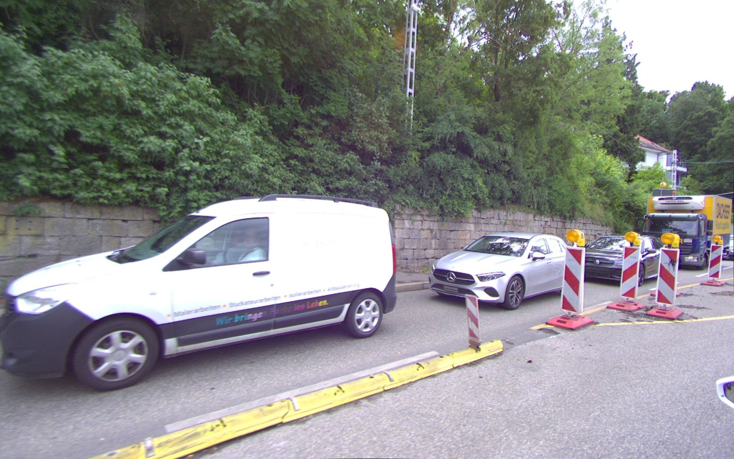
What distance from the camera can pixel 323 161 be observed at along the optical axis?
9.58 m

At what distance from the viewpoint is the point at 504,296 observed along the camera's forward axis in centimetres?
720

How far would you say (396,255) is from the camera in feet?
17.8

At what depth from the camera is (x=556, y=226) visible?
17688mm

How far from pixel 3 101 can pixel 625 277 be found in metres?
11.2

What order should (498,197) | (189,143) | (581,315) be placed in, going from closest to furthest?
1. (581,315)
2. (189,143)
3. (498,197)

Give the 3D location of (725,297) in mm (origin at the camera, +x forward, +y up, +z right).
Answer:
(9150, -1507, 8647)

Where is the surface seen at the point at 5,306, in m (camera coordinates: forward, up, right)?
(5.14, -0.98, -4.98)

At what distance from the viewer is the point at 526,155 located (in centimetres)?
1544

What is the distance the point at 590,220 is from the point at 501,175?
9074mm

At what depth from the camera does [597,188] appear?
22.0m

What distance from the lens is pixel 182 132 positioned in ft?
22.3

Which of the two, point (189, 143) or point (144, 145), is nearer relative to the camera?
point (144, 145)

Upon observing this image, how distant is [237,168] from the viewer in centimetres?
770

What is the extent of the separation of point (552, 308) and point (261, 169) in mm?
6694

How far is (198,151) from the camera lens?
23.8ft

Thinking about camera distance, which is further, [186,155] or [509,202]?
[509,202]

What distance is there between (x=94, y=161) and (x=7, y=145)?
1.24 metres

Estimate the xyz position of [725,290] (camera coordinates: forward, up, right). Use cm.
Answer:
(1012, -150, 957)

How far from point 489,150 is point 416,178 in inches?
141

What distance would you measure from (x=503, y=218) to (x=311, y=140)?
8.50m

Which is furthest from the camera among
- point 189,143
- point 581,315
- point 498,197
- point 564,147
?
point 564,147

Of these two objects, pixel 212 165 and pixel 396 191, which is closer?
pixel 212 165
